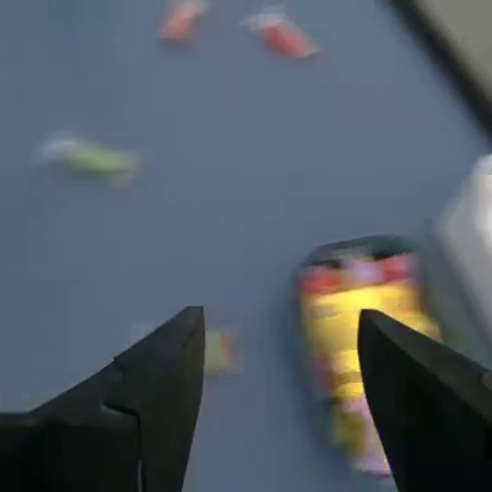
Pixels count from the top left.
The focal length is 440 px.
Operator: How far does the hand have to reach forward to get level with the red packet near (286,40)? Reply in plain English.
Robot: To be level with the red packet near (286,40), the gripper must still advance 16.6 inches.
Operator: For the gripper to line up with the red packet near (286,40), what vertical move in the gripper's frame is needed? Reply in plain English.
Robot: In the wrist view, the vertical jog that puts the tool tip in line with the red packet near (286,40) is 3.9 inches up.
